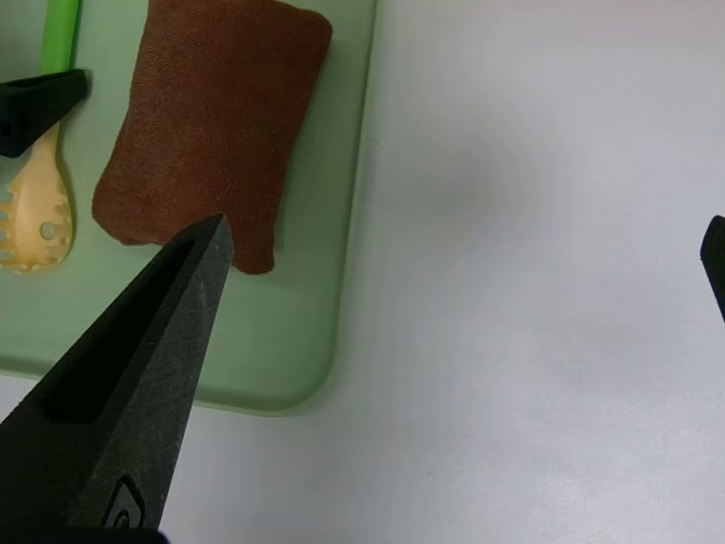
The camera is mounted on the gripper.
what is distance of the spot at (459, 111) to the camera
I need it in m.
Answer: Approx. 0.299 m
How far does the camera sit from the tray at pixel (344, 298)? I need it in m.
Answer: Approx. 0.306 m
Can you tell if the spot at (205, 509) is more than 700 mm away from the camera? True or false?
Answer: False
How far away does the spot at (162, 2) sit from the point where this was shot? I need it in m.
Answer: Approx. 0.266 m
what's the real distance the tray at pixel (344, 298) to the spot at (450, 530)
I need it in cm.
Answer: Approx. 12.1 cm
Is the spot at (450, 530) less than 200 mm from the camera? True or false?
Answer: False
